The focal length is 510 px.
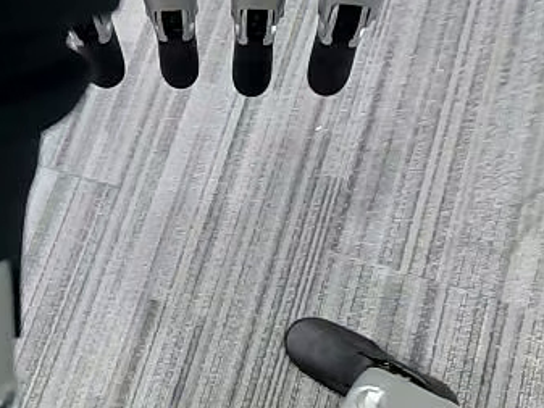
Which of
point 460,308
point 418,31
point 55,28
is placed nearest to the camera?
point 55,28

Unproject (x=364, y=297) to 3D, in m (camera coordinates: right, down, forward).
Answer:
(0.100, 0.103, 0.585)

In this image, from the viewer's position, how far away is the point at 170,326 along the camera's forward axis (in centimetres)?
62.0

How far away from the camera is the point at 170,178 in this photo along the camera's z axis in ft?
2.205

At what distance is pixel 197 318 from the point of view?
0.615 metres

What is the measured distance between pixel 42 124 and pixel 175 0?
10.9 cm

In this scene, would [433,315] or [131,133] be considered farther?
[131,133]

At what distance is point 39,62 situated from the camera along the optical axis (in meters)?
0.059

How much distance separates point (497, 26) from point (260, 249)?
0.383m

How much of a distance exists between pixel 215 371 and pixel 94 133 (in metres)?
0.377

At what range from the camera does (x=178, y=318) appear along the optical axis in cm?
62.0

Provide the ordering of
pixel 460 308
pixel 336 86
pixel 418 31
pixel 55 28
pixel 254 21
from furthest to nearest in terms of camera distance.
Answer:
pixel 418 31, pixel 460 308, pixel 336 86, pixel 254 21, pixel 55 28

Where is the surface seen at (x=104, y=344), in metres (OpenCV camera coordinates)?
(-0.214, 0.179, 0.633)

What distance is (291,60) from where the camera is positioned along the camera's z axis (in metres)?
0.680

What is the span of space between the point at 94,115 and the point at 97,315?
0.953 ft

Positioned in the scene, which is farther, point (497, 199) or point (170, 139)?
point (170, 139)

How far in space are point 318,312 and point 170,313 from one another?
18.2 centimetres

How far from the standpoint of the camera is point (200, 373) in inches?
23.53

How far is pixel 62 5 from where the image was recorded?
0.058 m

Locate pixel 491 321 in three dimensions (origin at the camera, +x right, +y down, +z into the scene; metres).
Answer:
(0.222, 0.121, 0.559)

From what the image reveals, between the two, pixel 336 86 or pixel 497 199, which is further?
pixel 497 199

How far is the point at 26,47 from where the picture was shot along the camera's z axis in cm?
5.6

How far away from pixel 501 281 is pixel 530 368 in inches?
3.44
